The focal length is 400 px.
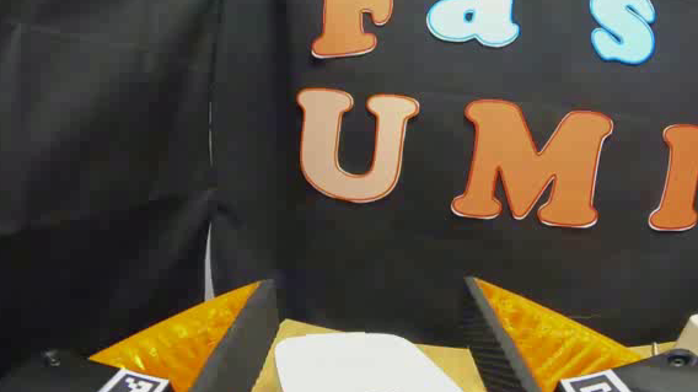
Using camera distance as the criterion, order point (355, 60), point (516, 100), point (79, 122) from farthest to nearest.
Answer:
point (355, 60) > point (516, 100) > point (79, 122)

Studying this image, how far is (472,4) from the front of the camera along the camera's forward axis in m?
0.849

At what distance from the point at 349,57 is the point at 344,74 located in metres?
0.056

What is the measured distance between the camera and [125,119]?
2.605 ft

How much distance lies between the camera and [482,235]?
90.4cm

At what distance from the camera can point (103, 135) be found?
737 mm

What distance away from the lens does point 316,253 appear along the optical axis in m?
1.103

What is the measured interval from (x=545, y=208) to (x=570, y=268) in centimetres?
18.9

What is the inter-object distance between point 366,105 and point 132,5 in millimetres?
671

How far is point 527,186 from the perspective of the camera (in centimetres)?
84.8

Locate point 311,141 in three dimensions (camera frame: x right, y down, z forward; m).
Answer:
(-0.103, -0.166, 1.061)

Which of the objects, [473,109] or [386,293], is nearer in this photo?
[473,109]

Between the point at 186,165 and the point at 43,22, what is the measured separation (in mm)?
593

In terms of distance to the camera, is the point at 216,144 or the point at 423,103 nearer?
the point at 423,103

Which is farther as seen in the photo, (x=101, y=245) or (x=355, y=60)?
(x=355, y=60)

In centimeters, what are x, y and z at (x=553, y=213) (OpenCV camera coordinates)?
(47.3, 6.4, 83.4)

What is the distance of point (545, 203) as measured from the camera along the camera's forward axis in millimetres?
841

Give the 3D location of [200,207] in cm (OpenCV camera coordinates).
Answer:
(-43.6, 5.1, 111.0)

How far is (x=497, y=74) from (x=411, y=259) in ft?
1.852

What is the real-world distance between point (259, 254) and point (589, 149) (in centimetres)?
98.2

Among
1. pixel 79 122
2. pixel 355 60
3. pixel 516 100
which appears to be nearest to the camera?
pixel 79 122

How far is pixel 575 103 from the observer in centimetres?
78.6

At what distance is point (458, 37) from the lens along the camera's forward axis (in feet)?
2.880
